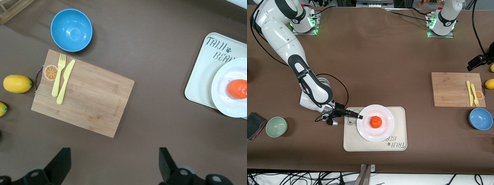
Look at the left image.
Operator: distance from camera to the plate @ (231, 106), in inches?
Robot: ~23.2 inches
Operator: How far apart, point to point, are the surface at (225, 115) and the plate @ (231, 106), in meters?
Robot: ~0.044 meters
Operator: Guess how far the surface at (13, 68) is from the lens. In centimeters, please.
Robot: ~54.7 centimeters
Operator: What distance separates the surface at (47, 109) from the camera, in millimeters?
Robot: ~559 millimeters
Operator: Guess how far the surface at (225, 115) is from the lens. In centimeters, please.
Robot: ~59.7 centimeters
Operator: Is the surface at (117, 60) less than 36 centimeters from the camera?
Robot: no
